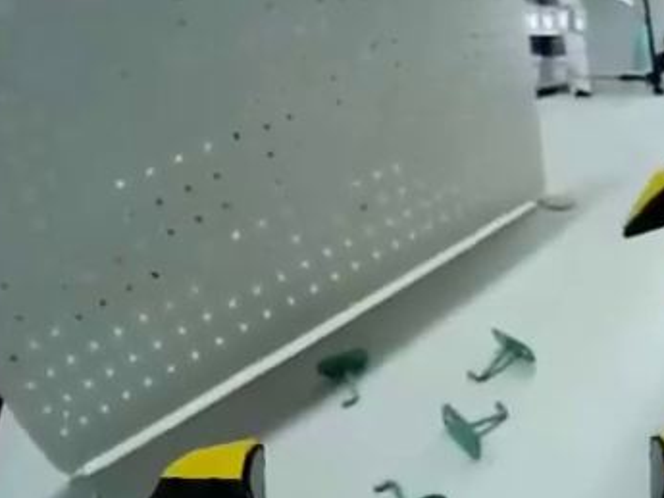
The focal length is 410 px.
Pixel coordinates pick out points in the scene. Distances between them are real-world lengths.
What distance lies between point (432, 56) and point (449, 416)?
357mm

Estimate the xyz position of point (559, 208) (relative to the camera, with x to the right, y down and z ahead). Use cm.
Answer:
(31.4, -5.9, 50.7)

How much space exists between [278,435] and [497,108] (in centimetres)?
44.4

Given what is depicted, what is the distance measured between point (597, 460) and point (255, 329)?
294 millimetres

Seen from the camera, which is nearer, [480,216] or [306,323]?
[306,323]

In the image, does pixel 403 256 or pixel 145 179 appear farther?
pixel 403 256

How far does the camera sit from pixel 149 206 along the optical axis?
30.0 centimetres

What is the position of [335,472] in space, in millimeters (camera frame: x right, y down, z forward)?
(-6, 148, 247)

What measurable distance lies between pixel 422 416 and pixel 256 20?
0.337 meters

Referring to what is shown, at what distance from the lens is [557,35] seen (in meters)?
3.427

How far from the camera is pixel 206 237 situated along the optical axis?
0.330 m

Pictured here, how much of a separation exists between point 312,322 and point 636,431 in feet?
0.975

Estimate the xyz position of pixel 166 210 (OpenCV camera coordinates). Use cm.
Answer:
(-13.4, -3.0, 30.8)

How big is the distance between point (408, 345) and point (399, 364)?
2.6 centimetres

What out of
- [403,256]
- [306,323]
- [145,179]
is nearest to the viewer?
[145,179]

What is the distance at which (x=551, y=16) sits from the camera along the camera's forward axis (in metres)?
3.348

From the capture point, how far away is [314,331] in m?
0.400

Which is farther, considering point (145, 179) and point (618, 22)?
point (618, 22)

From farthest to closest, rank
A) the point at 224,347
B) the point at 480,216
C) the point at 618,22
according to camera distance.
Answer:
1. the point at 618,22
2. the point at 480,216
3. the point at 224,347

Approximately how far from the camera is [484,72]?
0.443m

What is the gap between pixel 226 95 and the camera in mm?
311

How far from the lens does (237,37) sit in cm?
30.2

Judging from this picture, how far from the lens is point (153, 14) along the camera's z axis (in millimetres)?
262
